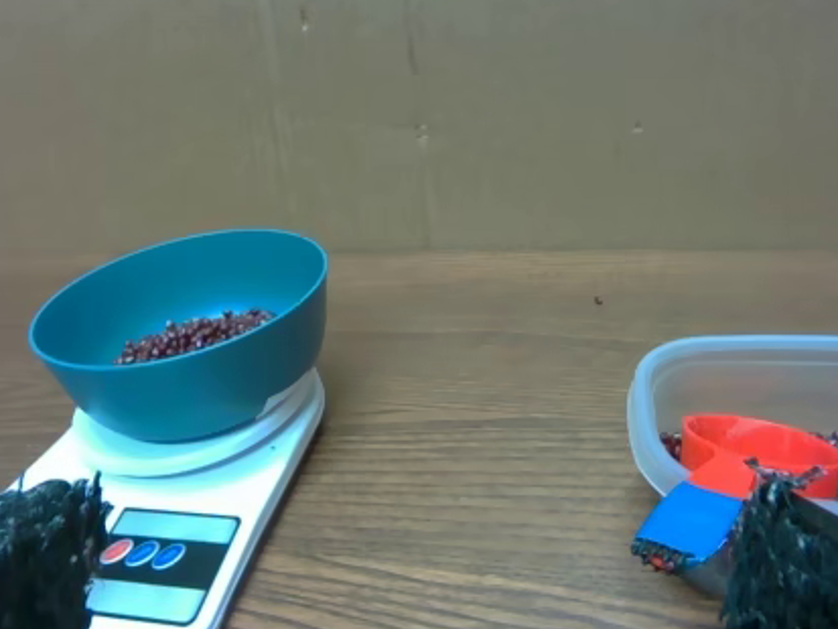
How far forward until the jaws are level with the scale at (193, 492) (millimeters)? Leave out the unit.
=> 190
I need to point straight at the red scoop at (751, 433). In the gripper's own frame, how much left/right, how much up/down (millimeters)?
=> right 146, then down 116
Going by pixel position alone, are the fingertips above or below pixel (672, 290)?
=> below
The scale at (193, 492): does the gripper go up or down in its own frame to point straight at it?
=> down
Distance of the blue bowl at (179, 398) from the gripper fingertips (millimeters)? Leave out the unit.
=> 259
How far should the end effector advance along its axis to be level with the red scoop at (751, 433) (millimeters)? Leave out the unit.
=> 168
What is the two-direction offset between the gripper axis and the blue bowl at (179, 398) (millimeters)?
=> left 122, then down 119
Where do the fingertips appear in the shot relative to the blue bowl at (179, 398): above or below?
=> below
